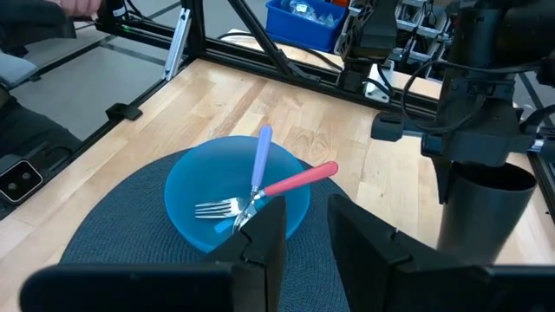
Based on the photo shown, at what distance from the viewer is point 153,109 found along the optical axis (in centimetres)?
51.8

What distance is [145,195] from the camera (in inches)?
15.29

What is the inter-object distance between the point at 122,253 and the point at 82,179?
14.3 centimetres

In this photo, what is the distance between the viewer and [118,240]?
34.0cm

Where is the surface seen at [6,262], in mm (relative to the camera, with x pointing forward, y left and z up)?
(314, 306, -118)

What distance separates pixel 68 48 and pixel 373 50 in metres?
2.49

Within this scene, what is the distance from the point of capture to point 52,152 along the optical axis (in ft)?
1.31

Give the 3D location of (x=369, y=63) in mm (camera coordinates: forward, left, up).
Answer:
(549, -179, 184)

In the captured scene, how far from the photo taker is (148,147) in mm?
452

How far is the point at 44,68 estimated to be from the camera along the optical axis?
1.93 m

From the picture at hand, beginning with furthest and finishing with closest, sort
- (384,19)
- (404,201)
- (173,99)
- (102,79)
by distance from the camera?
(102,79)
(173,99)
(384,19)
(404,201)

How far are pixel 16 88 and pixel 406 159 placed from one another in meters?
2.31

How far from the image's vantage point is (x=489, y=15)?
0.23m

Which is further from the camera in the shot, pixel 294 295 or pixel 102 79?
pixel 102 79

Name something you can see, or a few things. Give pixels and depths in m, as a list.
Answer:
- metal fork (224,208): 0.375 m
- purple-handled utensil (259,160): 0.375 m
- red-handled utensil (298,180): 0.346 m

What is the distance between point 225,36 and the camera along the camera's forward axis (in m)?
0.72

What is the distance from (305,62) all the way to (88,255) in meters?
0.54

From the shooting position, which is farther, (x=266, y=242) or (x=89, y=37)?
(x=89, y=37)
